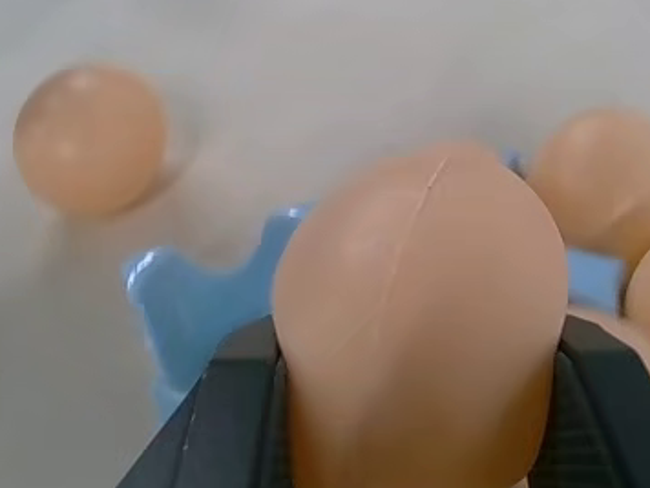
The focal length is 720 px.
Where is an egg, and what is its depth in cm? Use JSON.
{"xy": [420, 287], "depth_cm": 7.5}
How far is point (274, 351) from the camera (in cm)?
8.0
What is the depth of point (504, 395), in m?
0.078
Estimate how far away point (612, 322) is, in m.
0.164
